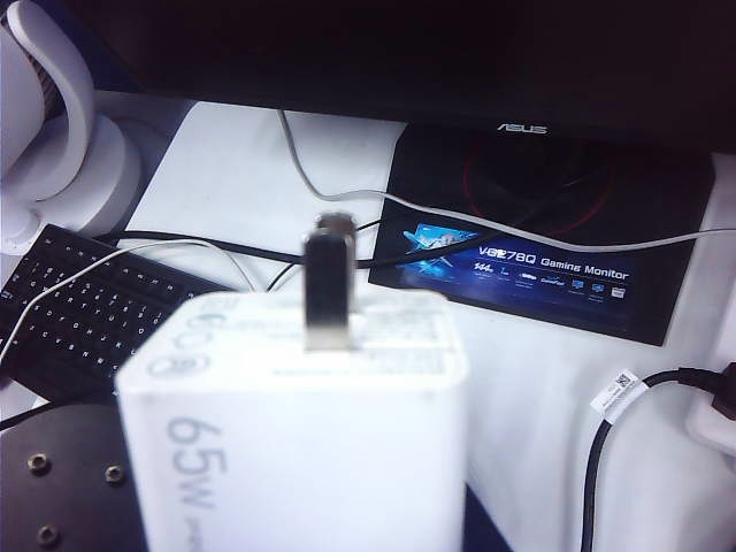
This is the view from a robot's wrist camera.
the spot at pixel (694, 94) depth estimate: 10.4 inches
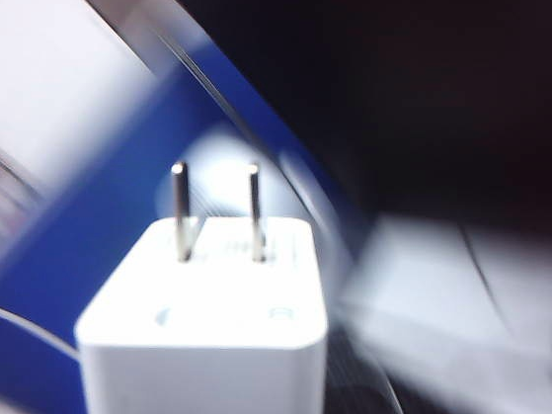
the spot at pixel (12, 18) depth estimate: 63.4 inches
